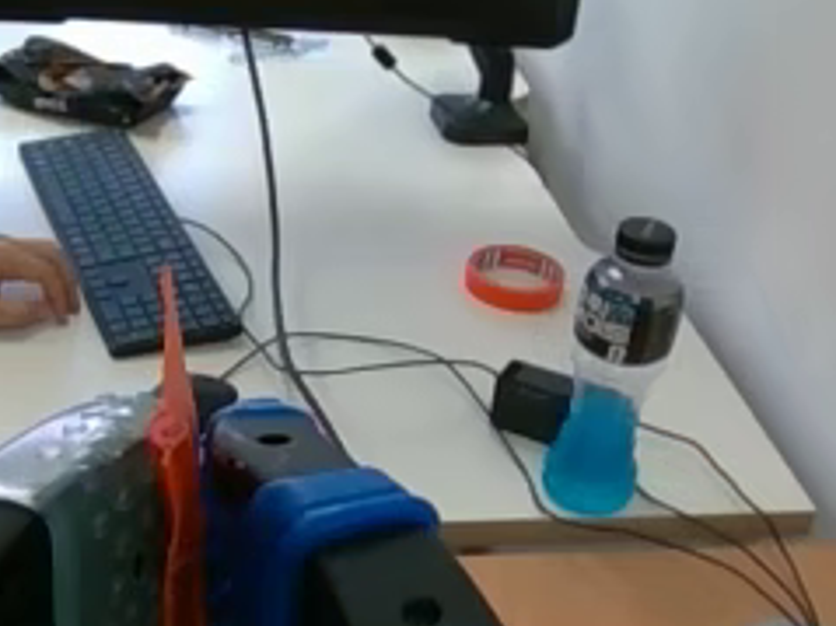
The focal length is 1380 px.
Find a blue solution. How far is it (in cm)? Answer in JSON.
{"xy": [596, 445], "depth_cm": 100.0}
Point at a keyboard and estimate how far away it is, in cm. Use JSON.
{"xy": [106, 208], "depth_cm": 131.5}
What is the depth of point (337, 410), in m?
1.09
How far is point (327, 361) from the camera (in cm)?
114.9
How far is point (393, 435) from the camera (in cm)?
107.4
